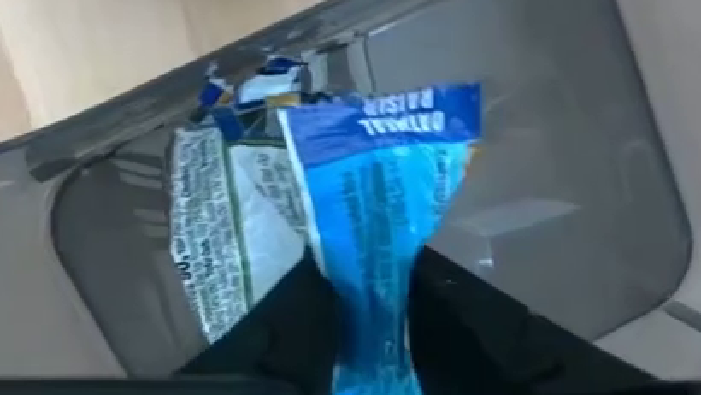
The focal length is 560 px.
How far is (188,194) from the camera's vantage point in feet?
0.354

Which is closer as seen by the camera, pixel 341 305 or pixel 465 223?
pixel 341 305

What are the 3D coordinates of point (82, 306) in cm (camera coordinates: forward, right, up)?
(15.5, -7.7, -3.1)

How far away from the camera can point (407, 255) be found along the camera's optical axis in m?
0.084

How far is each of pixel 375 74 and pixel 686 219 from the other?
0.112 metres

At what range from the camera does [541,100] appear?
16.8 centimetres

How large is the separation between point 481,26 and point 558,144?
0.043m

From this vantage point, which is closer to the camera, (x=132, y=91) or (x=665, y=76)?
(x=132, y=91)

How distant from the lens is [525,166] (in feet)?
0.560

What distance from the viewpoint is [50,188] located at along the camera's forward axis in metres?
0.147

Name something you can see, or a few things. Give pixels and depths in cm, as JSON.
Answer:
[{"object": "silver packet", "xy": [216, 236], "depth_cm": 10.7}, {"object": "blue granola bar", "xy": [377, 229], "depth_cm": 8.2}]

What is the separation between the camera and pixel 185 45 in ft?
0.482

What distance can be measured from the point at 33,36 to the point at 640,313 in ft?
0.659

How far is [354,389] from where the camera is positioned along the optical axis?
0.088 metres

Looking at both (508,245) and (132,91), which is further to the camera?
(508,245)

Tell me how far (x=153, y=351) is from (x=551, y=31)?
0.493ft

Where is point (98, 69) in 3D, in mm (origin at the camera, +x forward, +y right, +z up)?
(144, -68, 35)

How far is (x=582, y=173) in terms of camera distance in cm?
17.5
